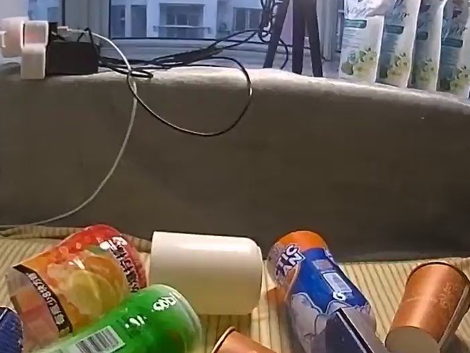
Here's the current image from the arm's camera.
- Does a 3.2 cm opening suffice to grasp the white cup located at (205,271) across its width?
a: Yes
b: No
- b
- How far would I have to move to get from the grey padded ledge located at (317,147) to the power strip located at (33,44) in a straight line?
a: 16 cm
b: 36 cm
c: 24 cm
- b
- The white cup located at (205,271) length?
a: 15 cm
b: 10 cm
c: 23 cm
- b
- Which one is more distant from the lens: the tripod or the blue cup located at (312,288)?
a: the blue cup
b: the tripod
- b
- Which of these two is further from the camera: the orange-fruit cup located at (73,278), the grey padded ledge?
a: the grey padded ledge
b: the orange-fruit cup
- a
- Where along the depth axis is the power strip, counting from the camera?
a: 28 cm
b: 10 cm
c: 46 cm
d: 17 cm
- c
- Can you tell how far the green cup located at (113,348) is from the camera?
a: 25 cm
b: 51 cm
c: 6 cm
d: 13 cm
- a
